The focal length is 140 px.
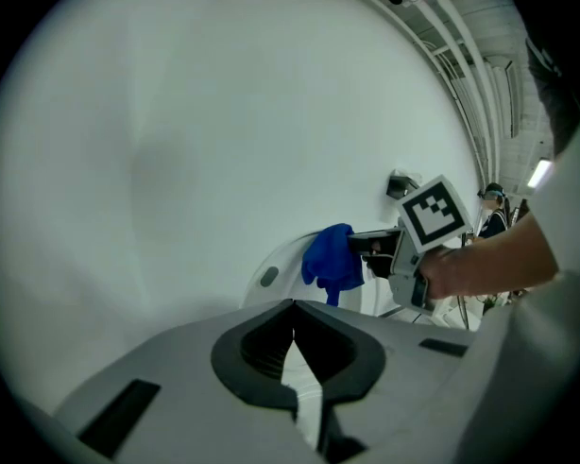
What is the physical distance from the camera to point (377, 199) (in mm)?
617

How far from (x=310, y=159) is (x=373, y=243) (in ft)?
1.334

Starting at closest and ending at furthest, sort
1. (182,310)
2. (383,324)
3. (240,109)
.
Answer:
(383,324)
(240,109)
(182,310)

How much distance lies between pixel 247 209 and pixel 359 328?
0.459 meters

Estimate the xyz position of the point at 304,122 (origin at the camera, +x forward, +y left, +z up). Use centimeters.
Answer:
(42.8, -5.0, 38.7)

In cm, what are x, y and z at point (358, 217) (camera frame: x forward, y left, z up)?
(61.2, -31.3, 6.5)

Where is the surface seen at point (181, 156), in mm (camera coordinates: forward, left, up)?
(351, 337, 234)

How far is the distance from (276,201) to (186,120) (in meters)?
0.405

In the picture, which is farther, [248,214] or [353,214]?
[353,214]

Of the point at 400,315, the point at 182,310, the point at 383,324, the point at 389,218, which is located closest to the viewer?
the point at 383,324

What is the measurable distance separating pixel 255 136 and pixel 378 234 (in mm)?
450

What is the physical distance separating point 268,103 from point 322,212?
439 mm

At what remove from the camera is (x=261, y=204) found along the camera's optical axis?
1.555ft

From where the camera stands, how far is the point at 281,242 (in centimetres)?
53.4

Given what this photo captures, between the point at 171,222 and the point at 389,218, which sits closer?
the point at 171,222

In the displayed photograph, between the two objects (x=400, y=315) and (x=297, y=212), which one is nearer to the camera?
(x=297, y=212)

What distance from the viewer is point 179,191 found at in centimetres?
38.1

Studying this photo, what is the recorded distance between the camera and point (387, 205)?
64.8cm

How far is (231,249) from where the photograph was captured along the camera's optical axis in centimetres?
48.5

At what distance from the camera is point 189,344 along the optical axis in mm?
46

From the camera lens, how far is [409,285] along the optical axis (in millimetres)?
143

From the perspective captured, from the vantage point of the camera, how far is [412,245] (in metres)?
0.131

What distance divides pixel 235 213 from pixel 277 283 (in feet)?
1.006
